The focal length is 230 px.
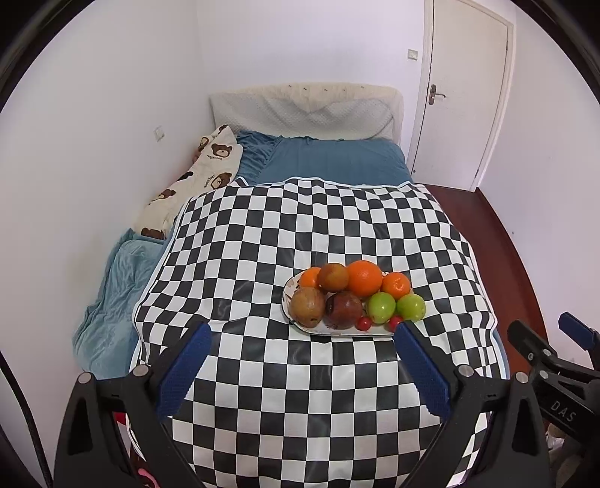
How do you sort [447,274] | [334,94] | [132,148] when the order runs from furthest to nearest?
[334,94], [132,148], [447,274]

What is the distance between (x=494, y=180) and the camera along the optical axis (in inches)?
63.60

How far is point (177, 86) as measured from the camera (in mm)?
1004

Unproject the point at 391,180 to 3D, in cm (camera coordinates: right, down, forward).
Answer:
(50.5, -45.1, 120.3)

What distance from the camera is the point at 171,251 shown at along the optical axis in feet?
1.672

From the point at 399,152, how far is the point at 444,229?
1.242 meters

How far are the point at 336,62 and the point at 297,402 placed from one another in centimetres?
191.3

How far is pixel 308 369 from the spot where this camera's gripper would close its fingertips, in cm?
24.5

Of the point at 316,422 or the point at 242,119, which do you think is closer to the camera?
the point at 316,422

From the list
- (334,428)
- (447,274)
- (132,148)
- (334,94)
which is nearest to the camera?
(334,428)

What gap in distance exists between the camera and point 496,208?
165.9 centimetres

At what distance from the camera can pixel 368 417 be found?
289 mm

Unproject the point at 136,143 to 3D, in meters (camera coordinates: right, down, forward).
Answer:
(-0.860, -0.599, 0.858)

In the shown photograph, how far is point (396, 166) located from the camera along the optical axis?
1.311 metres

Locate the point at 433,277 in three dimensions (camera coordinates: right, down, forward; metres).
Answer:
(0.278, 0.038, 0.438)

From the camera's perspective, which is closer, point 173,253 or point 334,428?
point 334,428

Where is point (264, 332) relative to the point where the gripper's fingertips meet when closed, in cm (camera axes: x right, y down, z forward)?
(-6.2, 8.3, 23.1)

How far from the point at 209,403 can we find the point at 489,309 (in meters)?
0.584

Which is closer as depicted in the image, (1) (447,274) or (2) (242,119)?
(1) (447,274)

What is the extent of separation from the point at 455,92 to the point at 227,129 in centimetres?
185.9

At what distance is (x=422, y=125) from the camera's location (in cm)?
152.0

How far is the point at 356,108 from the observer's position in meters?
1.441

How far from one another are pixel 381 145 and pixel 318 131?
50.2 centimetres

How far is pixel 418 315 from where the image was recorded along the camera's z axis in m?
0.350

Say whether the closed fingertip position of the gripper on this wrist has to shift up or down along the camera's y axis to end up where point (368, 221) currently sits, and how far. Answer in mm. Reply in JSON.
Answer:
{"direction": "up", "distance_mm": 123}

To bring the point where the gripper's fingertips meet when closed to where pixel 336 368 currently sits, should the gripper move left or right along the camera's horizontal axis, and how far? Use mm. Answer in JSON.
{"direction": "right", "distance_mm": 53}

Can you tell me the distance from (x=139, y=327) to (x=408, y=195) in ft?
2.309
